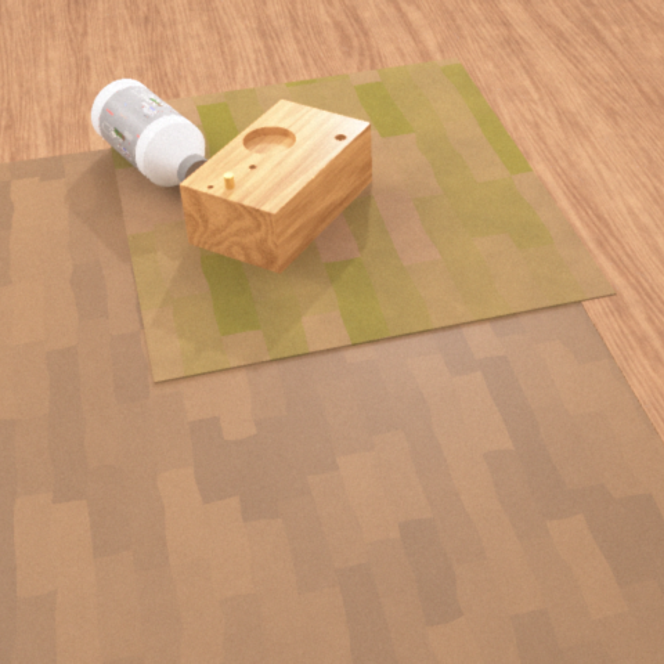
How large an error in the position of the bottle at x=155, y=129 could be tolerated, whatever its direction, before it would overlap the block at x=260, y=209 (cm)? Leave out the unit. 1.6
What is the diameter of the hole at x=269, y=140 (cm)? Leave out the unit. 4.7
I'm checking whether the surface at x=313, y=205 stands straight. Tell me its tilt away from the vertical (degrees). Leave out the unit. 0
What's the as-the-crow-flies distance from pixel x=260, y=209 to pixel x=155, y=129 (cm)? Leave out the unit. 16.3
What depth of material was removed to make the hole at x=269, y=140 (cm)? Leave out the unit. 0.9
